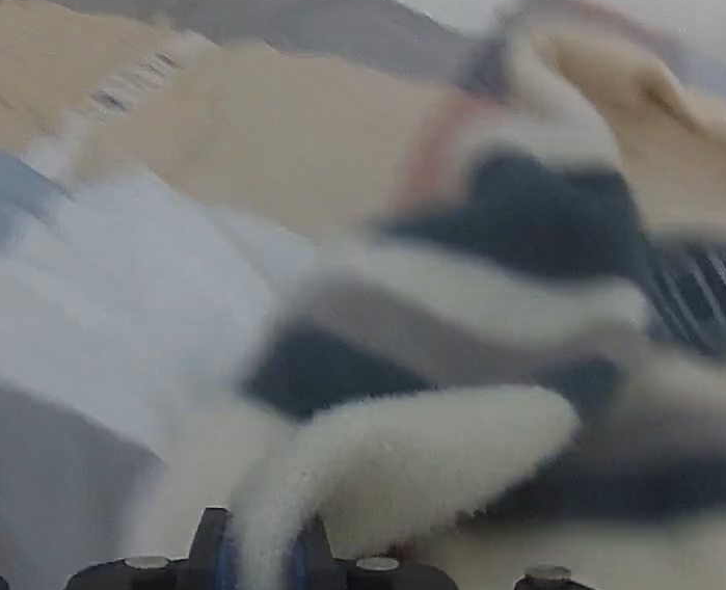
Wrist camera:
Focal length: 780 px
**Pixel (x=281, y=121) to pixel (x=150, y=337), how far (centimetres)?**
22.3

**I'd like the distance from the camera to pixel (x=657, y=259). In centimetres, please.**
37.4

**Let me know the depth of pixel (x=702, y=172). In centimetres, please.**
45.9

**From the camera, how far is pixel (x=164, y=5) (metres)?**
0.638

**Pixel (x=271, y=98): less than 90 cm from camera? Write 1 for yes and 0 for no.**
1

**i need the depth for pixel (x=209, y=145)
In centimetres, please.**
45.4

